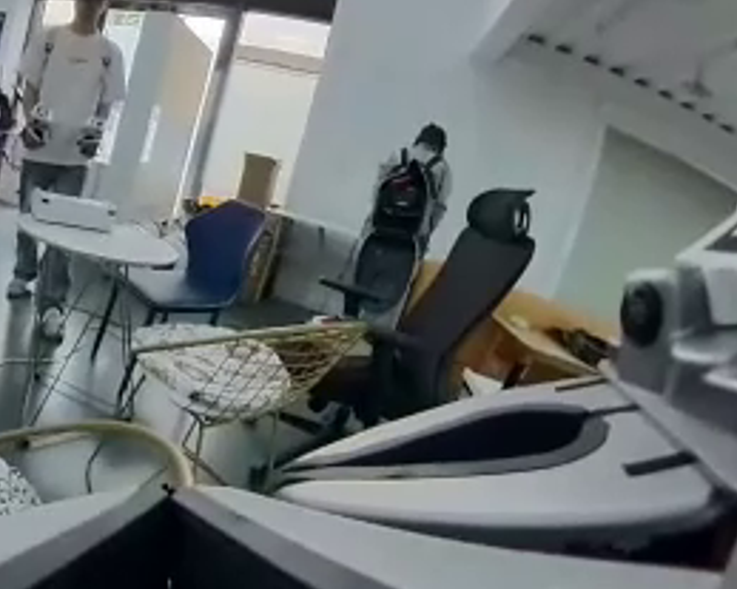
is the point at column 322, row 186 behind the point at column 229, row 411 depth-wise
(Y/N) Y
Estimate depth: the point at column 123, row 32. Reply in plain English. The camera is 3.45 meters from the point at column 123, row 32.
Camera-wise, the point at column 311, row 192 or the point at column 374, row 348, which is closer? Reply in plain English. It looks like the point at column 374, row 348 is nearer.
